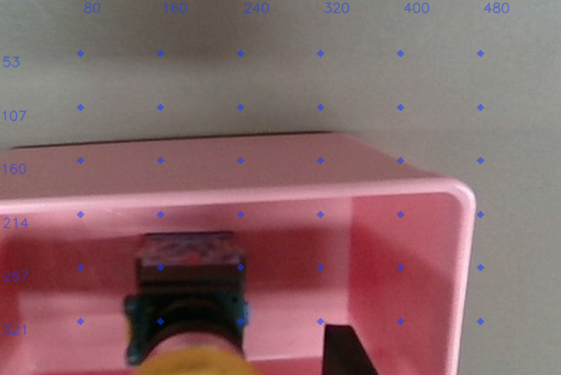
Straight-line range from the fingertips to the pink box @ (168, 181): 4.8 centimeters.
